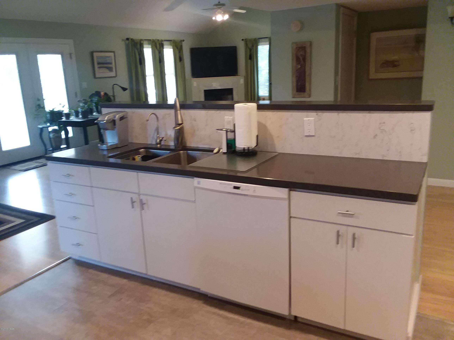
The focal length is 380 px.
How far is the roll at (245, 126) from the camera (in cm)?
263.7
